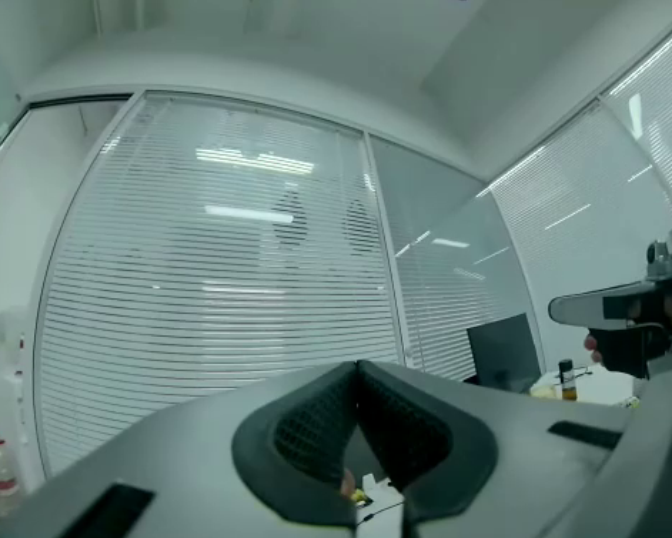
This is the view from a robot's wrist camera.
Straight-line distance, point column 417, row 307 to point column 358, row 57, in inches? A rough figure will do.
My estimate is 91in.
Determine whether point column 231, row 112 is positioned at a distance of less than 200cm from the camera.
yes
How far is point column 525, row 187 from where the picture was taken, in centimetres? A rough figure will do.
128cm.
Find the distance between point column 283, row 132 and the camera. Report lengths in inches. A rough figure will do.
Somewhere near 38in.
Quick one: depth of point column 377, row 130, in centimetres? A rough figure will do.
Around 120cm.
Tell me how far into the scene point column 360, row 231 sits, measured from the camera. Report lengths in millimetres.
Close to 923mm.
